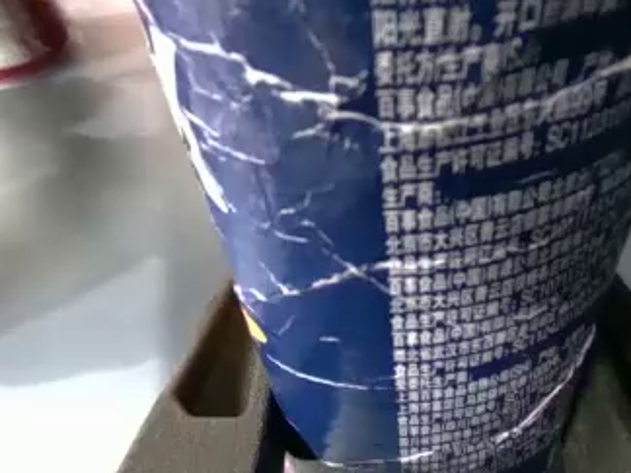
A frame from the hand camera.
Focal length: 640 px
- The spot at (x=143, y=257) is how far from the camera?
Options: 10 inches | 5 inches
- 10 inches
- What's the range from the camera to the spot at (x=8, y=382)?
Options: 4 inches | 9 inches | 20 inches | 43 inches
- 9 inches
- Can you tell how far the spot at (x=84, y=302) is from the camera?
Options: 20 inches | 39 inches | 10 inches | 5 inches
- 10 inches
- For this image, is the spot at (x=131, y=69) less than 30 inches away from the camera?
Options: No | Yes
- Yes
